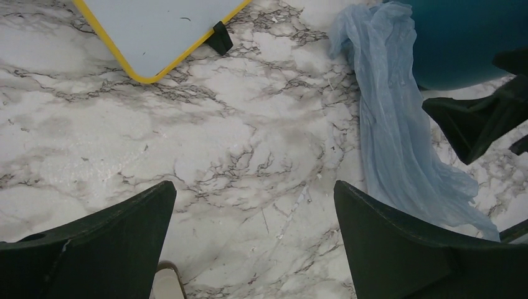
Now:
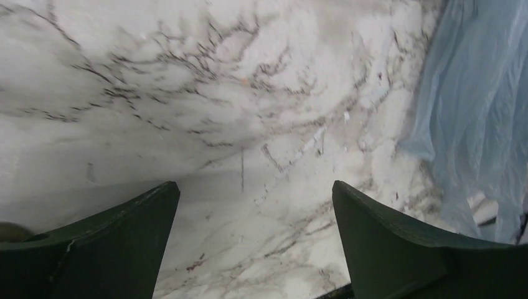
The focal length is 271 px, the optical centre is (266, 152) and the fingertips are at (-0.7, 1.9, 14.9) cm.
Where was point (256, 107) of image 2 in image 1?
[263, 185]
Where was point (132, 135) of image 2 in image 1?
[209, 212]
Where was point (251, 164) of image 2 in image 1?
[269, 216]
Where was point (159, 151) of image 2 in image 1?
[221, 217]
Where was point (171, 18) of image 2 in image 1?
[215, 159]
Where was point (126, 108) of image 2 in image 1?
[204, 201]
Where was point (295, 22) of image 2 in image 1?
[270, 140]
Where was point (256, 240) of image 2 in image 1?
[285, 262]
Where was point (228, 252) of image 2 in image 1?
[270, 271]
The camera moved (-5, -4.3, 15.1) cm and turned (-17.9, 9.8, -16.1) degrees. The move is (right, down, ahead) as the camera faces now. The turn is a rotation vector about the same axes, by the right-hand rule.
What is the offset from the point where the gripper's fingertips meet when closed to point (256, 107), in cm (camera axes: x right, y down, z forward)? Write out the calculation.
Match in image 1: (263, 185)
Lens distortion: small
With the camera's turn undone = (263, 185) rotated by (17.9, -9.8, 16.1) degrees = (219, 91)
Parallax in x = 219 - 256 = -37 px
Pixels from centre = 219 - 266 = -47 px
Depth = (focal length × move right - pixels from centre × move ahead) / parallax = (271 × (-5) - (-47) × 15.1) / (-37) = (-1355 - (-709.7)) / (-37) = -645.3 / (-37) = 17.4 cm
Right of the camera = (x - centre x) × depth / focal length = (256 - 266) × 17.4 / 271 = -0.6 cm
Down from the camera = (y - centre y) × depth / focal length = (107 - 152) × 17.4 / 271 = -2.9 cm
From the fingertips = (right, down, depth) - fingertips = (-0.6, -2.9, 17.4) - (-0.7, 1.9, 14.9) = (0.1, -4.8, 2.5) cm
Would the fingertips close on that exact spot? no
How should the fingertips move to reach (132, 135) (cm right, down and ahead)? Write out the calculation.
Match in image 1: (209, 212)
Lens distortion: small
With the camera's turn undone = (209, 212) rotated by (17.9, -9.8, 16.1) degrees = (156, 102)
Parallax in y = 102 - 135 = -33 px
Pixels from centre = 102 - 152 = -50 px
Depth = (focal length × move down - pixels from centre × move ahead) / parallax = (271 × (-4.3) - (-50) × 15.1) / (-33) = (-1165.3 - (-755)) / (-33) = -410.3 / (-33) = 12.4 cm
Right of the camera = (x - centre x) × depth / focal length = (132 - 266) × 12.4 / 271 = -6.1 cm
Down from the camera = (y - centre y) × depth / focal length = (135 - 152) × 12.4 / 271 = -0.8 cm
From the fingertips = (right, down, depth) - fingertips = (-6.1, -0.8, 12.4) - (-0.7, 1.9, 14.9) = (-5.4, -2.7, -2.5) cm
Would the fingertips close on that exact spot? no
